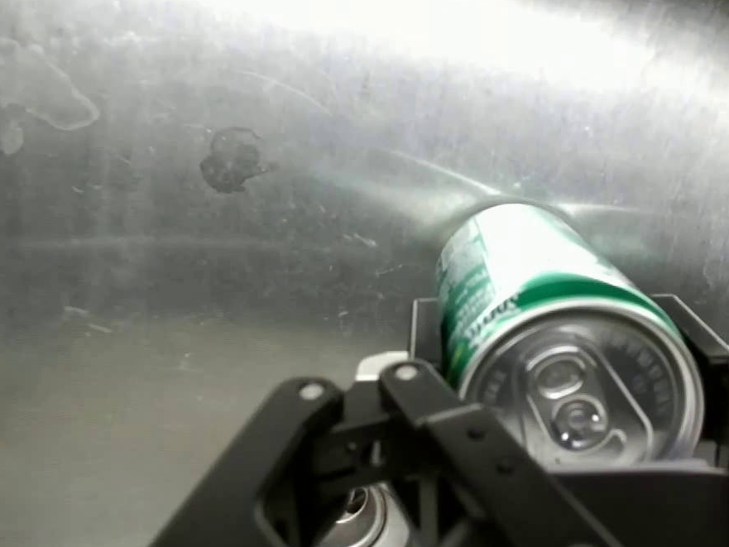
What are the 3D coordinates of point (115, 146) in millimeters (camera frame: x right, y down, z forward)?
(-85, -44, 220)

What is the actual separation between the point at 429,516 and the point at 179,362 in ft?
0.519

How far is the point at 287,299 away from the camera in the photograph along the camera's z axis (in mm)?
232

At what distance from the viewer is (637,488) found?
0.090m

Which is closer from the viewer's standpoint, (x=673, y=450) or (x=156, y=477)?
(x=673, y=450)

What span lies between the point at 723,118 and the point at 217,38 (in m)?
0.177

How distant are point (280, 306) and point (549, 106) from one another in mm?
122

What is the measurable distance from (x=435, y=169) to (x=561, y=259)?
0.076m

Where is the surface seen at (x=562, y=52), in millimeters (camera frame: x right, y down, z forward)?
(68, -76, 201)

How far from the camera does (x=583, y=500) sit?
8.8 cm

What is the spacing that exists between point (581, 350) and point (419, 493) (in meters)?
0.051

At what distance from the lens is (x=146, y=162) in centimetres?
22.1

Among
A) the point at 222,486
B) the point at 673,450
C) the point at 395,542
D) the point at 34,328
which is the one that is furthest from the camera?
the point at 395,542

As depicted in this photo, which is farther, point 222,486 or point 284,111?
point 284,111

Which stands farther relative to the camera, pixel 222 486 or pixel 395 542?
pixel 395 542

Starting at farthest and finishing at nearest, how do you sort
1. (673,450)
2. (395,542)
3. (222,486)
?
(395,542)
(673,450)
(222,486)

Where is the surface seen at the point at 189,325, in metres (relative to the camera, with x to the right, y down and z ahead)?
(-0.065, 0.020, 0.237)

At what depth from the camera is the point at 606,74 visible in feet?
0.663

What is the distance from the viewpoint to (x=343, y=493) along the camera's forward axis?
0.121 m

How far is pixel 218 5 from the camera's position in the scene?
0.206 m

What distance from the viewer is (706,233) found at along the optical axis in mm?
213

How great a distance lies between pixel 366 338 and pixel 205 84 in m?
0.106

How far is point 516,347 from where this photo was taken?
133 millimetres
